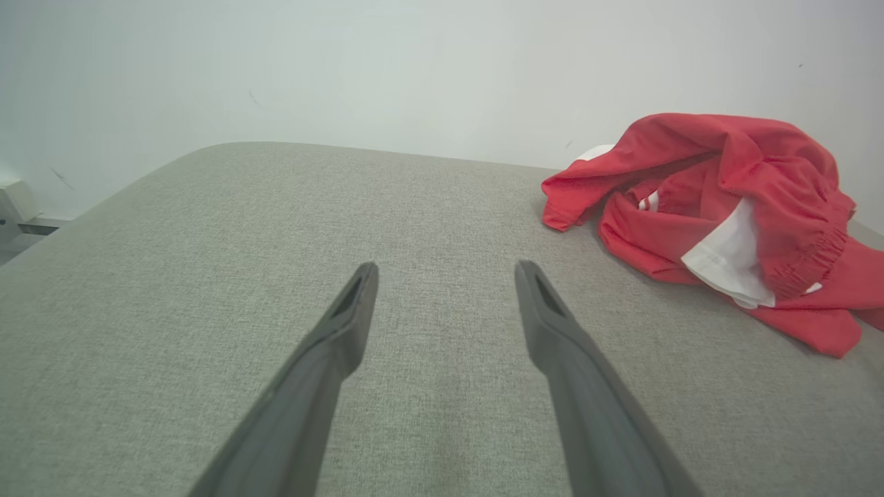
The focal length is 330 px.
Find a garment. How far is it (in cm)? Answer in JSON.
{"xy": [724, 213], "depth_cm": 22.2}
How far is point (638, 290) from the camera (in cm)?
26.5
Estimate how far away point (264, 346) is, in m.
0.202
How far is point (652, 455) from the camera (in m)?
0.054
